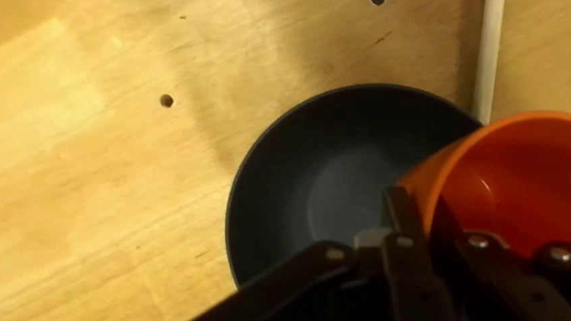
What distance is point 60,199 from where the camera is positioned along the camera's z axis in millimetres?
375

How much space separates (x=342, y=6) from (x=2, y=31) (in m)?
0.24

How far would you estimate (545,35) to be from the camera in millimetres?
303

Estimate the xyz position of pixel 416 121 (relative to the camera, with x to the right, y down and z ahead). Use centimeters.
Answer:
(7.9, -2.3, 29.2)

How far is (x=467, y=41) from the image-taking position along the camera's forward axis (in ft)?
1.02

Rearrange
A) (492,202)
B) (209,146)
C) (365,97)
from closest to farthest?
(492,202), (365,97), (209,146)

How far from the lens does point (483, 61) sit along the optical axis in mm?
301

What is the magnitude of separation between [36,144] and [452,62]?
29.8 cm

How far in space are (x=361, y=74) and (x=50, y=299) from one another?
0.29 meters

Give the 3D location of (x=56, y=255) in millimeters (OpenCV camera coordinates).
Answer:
(-170, 71, 383)

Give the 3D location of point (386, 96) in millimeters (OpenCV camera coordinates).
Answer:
(56, -36, 271)

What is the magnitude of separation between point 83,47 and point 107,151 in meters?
0.07

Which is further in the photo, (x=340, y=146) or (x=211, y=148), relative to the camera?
(x=211, y=148)

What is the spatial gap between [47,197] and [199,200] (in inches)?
4.52

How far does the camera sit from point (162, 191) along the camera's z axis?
36.2 cm

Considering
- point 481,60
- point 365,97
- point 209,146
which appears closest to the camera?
point 365,97

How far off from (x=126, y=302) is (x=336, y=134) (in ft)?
0.67

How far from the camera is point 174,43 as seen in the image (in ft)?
1.13

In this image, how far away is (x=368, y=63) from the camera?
12.77 inches

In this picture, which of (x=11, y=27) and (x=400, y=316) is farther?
(x=11, y=27)

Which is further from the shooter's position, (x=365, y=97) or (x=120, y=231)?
(x=120, y=231)

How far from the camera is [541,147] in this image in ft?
0.57

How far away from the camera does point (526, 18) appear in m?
0.30
